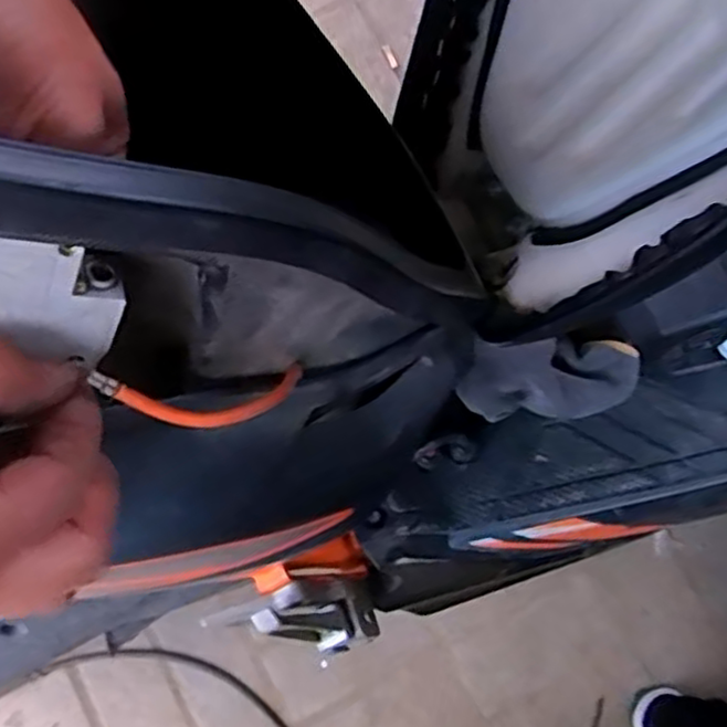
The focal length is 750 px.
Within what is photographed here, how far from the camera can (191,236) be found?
193 mm

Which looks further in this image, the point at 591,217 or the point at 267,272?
the point at 591,217

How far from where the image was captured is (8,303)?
21.7cm

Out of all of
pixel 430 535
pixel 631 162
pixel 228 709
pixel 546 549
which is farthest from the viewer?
pixel 228 709

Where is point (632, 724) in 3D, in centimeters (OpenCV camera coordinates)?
(30.8, 41.3, 85.9)

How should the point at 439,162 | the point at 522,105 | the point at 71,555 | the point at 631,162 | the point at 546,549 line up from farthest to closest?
the point at 546,549, the point at 439,162, the point at 522,105, the point at 631,162, the point at 71,555

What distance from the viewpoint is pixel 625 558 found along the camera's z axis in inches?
34.85

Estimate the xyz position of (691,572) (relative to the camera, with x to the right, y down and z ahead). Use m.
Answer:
(0.388, 0.248, 0.890)

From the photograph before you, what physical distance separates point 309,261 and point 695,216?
6.59 inches

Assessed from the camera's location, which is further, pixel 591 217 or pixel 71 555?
pixel 591 217

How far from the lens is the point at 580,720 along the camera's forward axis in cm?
86.6

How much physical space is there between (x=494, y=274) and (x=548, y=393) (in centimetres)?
12.5

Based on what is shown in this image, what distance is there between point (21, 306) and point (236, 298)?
0.064m

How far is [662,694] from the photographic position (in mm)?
844

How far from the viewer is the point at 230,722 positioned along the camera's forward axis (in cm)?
86.9

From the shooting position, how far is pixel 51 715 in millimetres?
868

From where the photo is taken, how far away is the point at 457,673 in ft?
2.875

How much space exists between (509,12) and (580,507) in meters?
0.352

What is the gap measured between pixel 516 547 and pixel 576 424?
10.7cm

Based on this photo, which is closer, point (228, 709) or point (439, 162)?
point (439, 162)

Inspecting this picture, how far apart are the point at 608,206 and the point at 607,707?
0.712 m

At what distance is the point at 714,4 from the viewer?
0.337 meters

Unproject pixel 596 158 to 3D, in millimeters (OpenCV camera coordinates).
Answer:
(116, -102, 375)
